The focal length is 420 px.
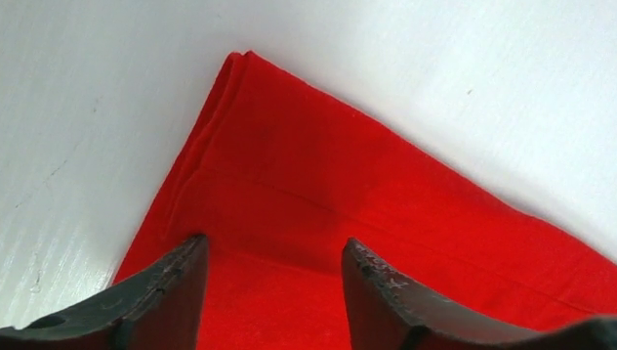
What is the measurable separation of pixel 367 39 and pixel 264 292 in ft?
0.338

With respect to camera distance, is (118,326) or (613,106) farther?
(613,106)

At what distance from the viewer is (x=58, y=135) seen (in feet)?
0.412

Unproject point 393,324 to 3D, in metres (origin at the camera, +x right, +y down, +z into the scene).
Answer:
(0.017, 0.030, 0.084)

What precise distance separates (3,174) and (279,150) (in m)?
0.089

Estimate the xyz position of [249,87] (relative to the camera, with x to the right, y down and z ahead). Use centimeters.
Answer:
(-2.0, -2.9, 14.0)

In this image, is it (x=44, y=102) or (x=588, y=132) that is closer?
(x=44, y=102)

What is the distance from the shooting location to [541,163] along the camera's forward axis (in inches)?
7.65

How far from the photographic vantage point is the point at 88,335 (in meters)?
0.059

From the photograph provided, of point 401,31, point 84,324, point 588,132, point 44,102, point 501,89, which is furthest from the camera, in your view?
point 588,132

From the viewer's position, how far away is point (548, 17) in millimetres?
173

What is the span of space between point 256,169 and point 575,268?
0.572 feet

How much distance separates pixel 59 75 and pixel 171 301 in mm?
77

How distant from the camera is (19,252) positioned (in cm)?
13.1

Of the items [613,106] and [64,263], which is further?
[613,106]

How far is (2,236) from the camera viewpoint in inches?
5.04

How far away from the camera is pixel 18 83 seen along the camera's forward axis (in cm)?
11.8

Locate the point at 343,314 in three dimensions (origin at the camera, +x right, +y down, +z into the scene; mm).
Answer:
(15, 61, 182)

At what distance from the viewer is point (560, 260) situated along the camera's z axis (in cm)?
21.2

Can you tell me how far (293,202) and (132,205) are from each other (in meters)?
0.058

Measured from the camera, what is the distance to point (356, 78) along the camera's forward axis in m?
0.154

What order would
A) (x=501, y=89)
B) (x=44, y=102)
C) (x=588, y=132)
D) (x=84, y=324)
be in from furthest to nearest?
(x=588, y=132), (x=501, y=89), (x=44, y=102), (x=84, y=324)
